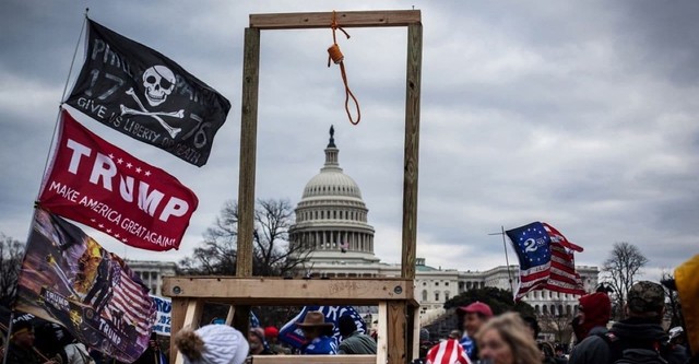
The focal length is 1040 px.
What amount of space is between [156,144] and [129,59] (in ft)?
2.50

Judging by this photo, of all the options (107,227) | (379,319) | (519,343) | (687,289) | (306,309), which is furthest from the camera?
(306,309)

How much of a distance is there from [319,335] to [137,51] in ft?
9.43

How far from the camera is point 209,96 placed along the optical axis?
30.9 ft

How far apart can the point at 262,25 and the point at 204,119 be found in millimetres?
1532

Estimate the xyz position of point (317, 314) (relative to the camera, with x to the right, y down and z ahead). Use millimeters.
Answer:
(-270, 1107, 8734)

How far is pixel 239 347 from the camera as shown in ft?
20.6

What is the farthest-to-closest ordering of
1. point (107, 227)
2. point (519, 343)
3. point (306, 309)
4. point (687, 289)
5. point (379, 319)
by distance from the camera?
1. point (306, 309)
2. point (107, 227)
3. point (379, 319)
4. point (687, 289)
5. point (519, 343)

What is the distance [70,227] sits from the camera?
8.18 meters

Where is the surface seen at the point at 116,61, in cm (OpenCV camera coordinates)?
(-196, -101, 877)

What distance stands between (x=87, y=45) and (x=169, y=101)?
863mm

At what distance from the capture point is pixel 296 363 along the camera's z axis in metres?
7.81

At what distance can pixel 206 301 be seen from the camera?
24.0ft

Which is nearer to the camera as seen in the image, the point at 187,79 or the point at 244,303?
the point at 244,303

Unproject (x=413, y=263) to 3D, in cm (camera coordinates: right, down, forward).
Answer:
(46, 60, 758)

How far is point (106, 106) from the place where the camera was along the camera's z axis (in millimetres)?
8625

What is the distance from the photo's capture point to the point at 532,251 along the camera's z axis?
1575 centimetres

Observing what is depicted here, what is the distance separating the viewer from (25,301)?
7613 mm

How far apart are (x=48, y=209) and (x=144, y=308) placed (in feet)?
4.49

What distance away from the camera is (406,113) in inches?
306

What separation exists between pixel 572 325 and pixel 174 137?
148 inches

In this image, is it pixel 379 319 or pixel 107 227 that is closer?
pixel 379 319
